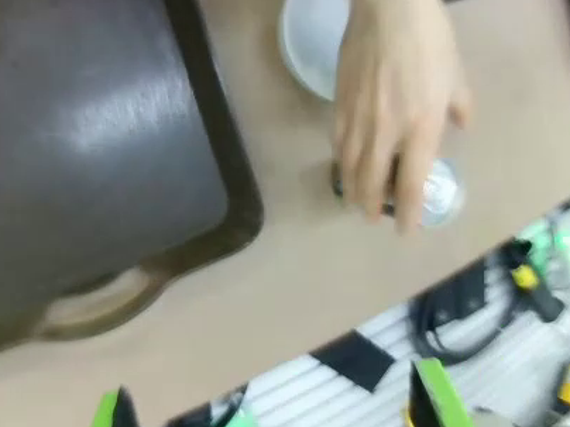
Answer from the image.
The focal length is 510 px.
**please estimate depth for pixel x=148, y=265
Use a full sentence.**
From where the picture was taken, pixel x=148, y=265 is about 384mm away.

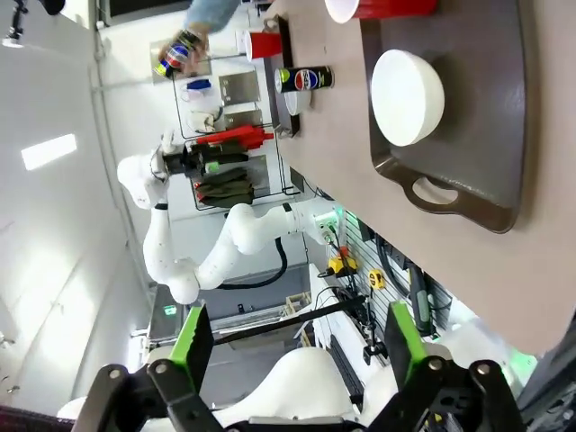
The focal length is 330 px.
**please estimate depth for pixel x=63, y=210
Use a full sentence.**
From where the picture was taken, pixel x=63, y=210 is about 2357mm away.

